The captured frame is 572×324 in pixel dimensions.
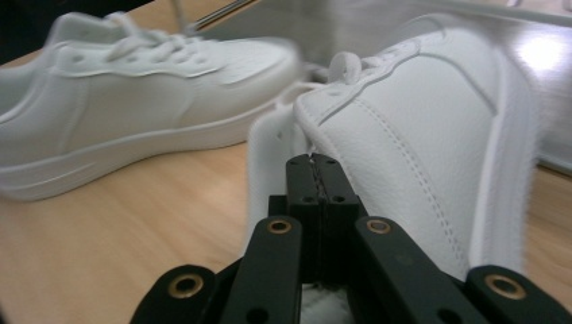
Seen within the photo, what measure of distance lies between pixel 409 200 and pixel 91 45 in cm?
21.6

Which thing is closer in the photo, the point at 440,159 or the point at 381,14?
the point at 440,159

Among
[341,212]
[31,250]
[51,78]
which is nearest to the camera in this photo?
[341,212]

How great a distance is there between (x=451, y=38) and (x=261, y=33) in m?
0.281

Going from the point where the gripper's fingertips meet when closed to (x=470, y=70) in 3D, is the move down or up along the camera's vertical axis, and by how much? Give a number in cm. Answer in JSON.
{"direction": "up", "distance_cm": 5.7}

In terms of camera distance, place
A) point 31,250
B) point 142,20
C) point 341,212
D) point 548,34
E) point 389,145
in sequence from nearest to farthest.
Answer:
point 341,212 < point 389,145 < point 31,250 < point 548,34 < point 142,20

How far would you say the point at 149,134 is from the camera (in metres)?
0.234

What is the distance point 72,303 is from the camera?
18.3cm

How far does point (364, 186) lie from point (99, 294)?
0.181 metres

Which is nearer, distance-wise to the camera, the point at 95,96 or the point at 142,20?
the point at 95,96

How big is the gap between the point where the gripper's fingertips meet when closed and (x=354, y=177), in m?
0.019

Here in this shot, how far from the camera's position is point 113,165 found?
0.246 metres

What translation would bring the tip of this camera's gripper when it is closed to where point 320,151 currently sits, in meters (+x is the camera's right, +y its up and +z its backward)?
(0.007, 0.011, -0.023)

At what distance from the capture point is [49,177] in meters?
0.225

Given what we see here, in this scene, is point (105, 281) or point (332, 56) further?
point (332, 56)

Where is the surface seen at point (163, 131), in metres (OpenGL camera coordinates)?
(-0.098, 0.024, -0.236)

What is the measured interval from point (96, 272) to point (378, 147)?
0.197 meters

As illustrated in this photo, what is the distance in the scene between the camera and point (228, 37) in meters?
0.398

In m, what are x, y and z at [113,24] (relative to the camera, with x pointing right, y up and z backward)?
(-0.126, 0.101, -0.215)

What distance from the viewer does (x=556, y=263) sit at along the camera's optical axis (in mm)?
177

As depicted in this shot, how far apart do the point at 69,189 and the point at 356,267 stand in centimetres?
25.8

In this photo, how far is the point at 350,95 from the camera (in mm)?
155

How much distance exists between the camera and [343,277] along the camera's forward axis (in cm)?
8.0

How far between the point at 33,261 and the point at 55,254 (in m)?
0.015

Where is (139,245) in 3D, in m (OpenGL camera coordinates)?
(-0.103, -0.059, -0.206)

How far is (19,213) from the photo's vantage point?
9.09 inches

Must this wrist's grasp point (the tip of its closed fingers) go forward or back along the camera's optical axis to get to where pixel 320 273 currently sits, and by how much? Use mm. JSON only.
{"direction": "back", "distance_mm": 31}
